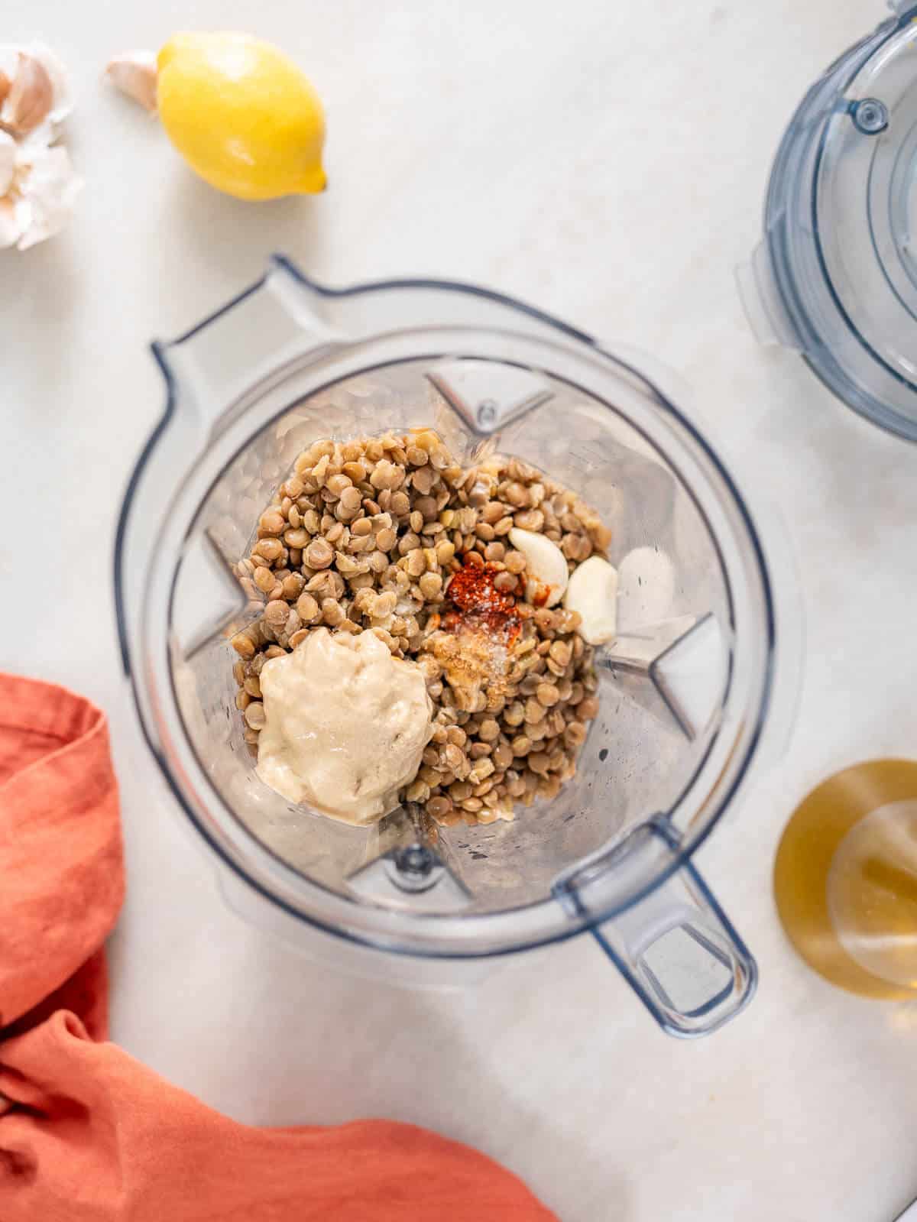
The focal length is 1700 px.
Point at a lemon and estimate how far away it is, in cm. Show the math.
Position in the image: (241, 115)
Opposite edges: (168, 42), (323, 189)
Size in pixels = sqrt((323 - 168)^2 + (189 - 42)^2) = 214 px
True size: about 7.3 cm
Depth = focal length * true size / size in pixels = 1700 * 7.3 / 214 = 58.0 cm
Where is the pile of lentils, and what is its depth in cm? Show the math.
Position in the image: (400, 594)
Opposite edges: (305, 451), (568, 777)
Size in pixels = sqrt((568 - 305)^2 + (777 - 451)^2) = 419 px
True size: about 13.8 cm
Depth = focal length * true size / size in pixels = 1700 * 13.8 / 419 = 56.0 cm
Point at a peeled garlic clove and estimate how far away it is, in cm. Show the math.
Position in the image: (594, 599)
Opposite edges: (591, 556), (598, 644)
Size in pixels = sqrt((598 - 591)^2 + (644 - 556)^2) = 88 px
True size: about 3.0 cm
Depth = focal length * true size / size in pixels = 1700 * 3.0 / 88 = 58.0 cm
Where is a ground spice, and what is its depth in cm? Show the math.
Position in the image: (482, 603)
Opposite edges: (456, 573), (513, 640)
Size in pixels = sqrt((513 - 456)^2 + (640 - 573)^2) = 88 px
True size: about 2.9 cm
Depth = focal length * true size / size in pixels = 1700 * 2.9 / 88 = 56.0 cm
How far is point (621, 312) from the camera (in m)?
0.618
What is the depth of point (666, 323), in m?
0.618
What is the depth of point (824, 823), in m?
0.631
